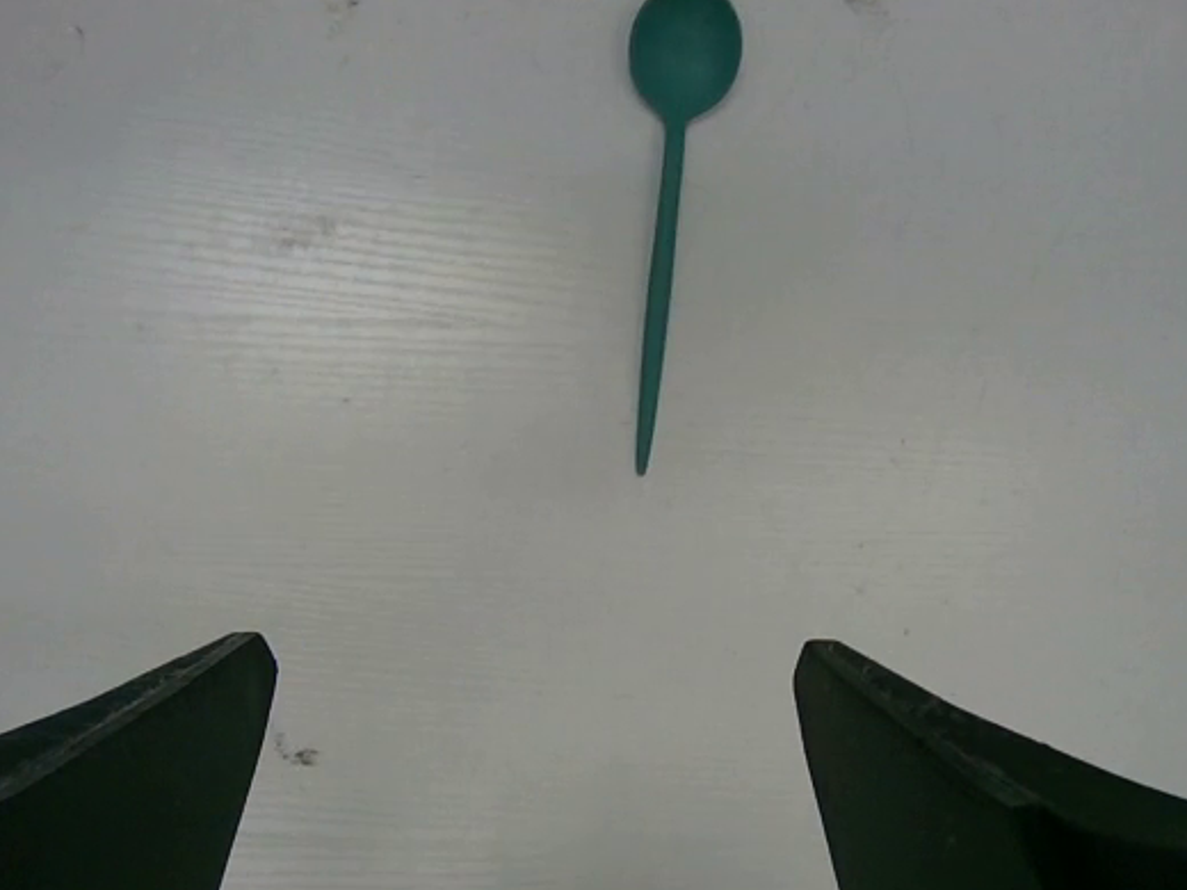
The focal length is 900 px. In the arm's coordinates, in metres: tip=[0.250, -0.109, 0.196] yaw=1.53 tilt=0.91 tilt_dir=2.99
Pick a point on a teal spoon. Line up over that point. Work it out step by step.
Teal spoon: at (683, 33)
Where the gripper would land: (481, 609)
Gap right in the image ≈ 0.070 m
Gap up in the image ≈ 0.207 m
Image right, in the arm's axes = (cos(yaw), sin(yaw)) = (cos(1.53), sin(1.53)) = (0.041, 0.999)
Image up, in the arm's axes = (-sin(yaw), cos(yaw)) = (-0.999, 0.041)
Move = gap right · image right + gap up · image up = 0.070 · (0.041, 0.999) + 0.207 · (-0.999, 0.041) = (-0.204, 0.078) m
Target = tip + move = (0.250, -0.109) + (-0.204, 0.078) = (0.046, -0.031) m
Length of the move = √((-0.204)² + 0.078²) = 0.218 m
Lined up already (within 0.02 m)? 0.218 ≥ 0.02, so no
